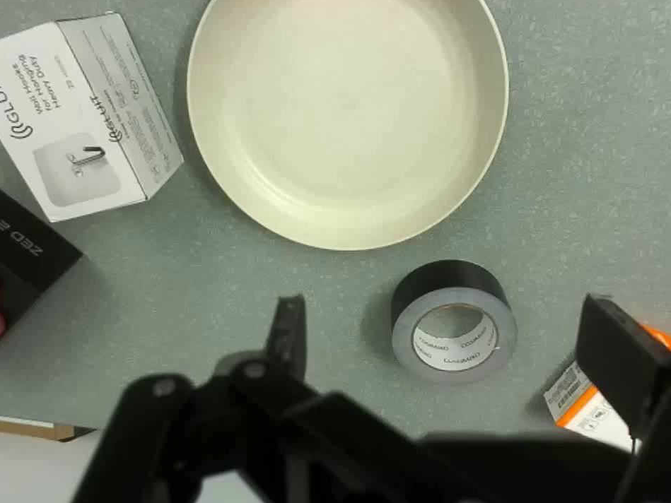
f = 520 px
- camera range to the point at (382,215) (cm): 47.7
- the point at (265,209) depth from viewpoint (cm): 47.4
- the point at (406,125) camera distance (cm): 44.5
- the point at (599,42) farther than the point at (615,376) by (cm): 26.7
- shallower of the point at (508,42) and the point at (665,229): point at (508,42)
